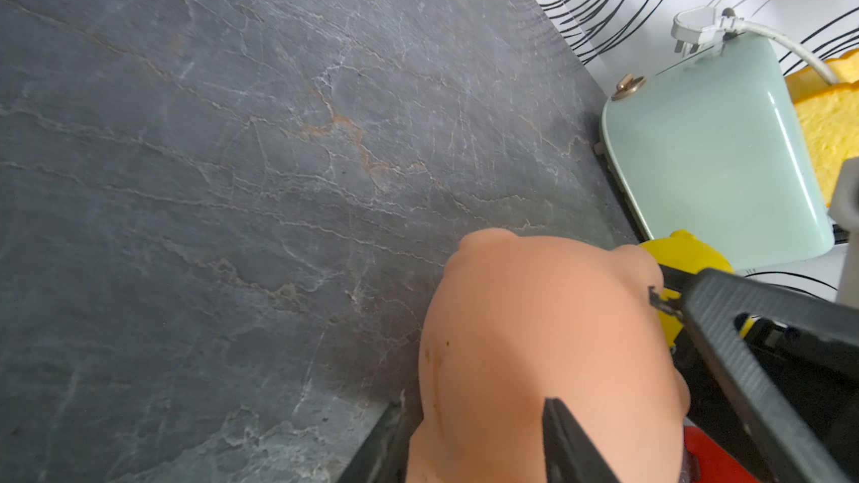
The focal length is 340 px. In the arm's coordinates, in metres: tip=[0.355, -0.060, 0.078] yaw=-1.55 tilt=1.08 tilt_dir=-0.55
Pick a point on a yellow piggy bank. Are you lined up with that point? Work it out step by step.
Yellow piggy bank: pixel (685, 252)
Going straight down, the gripper lands at: (352, 392)
Gap right in the image ≈ 0.229 m
Gap up in the image ≈ 0.085 m
Image right, in the arm's axes = (cos(yaw), sin(yaw)) = (cos(-1.55), sin(-1.55)) = (0.021, -1.000)
Image up, in the arm's axes = (-sin(yaw), cos(yaw)) = (1.000, 0.021)
Move = gap right × image right + gap up × image up = 0.229 × (0.021, -1.000) + 0.085 × (1.000, 0.021) = (0.090, -0.227) m
Target = tip + move = (0.355, -0.060) + (0.090, -0.227) = (0.445, -0.287) m
Distance to move = √(0.090² + (-0.227)²) = 0.244 m
Lined up (within 0.02 m)? 0.244 ≥ 0.02, so no
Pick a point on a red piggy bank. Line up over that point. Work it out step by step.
Red piggy bank: pixel (726, 477)
Going straight down, the gripper lands at: (352, 392)
Gap right in the image ≈ 0.367 m
Gap up in the image ≈ -0.089 m
Image right, in the arm's axes = (cos(yaw), sin(yaw)) = (cos(-1.55), sin(-1.55)) = (0.021, -1.000)
Image up, in the arm's axes = (-sin(yaw), cos(yaw)) = (1.000, 0.021)
Move = gap right × image right + gap up × image up = 0.367 × (0.021, -1.000) + (-0.089) × (1.000, 0.021) = (-0.081, -0.369) m
Target = tip + move = (0.355, -0.060) + (-0.081, -0.369) = (0.274, -0.429) m
Distance to move = √((-0.081)² + (-0.369)²) = 0.378 m
Lined up to begin with (within 0.02 m)? 0.378 ≥ 0.02, so no
